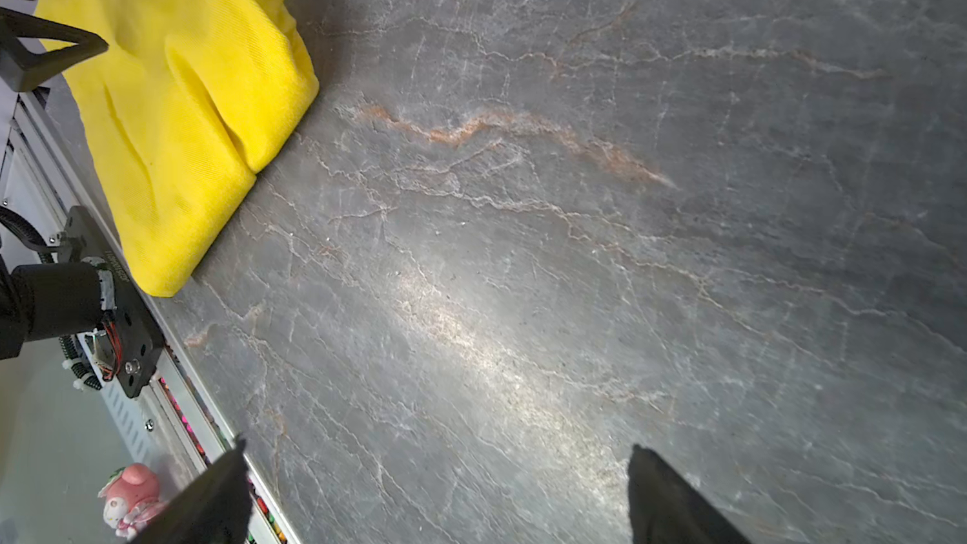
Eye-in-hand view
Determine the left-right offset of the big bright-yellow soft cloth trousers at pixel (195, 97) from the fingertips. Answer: Relative to the jaws, the side-to-side position of the big bright-yellow soft cloth trousers at pixel (195, 97) is 16.1 cm left.
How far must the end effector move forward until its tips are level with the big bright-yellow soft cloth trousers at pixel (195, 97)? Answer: The fingertips would draw even with the big bright-yellow soft cloth trousers at pixel (195, 97) after a forward move of 23.4 cm.
